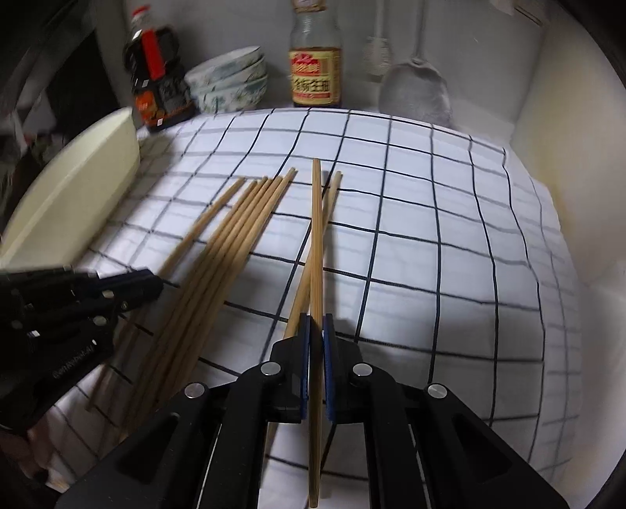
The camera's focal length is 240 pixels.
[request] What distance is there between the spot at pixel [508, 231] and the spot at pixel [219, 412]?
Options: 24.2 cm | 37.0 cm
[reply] 24.2 cm
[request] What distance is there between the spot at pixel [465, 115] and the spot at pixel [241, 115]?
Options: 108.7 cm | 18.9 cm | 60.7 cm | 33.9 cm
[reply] 33.9 cm
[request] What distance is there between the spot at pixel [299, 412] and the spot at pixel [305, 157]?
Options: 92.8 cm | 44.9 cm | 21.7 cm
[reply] 21.7 cm
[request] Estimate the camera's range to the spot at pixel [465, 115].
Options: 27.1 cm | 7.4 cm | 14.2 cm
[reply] 27.1 cm
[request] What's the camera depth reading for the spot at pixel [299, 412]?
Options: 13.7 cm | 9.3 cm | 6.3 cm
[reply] 6.3 cm
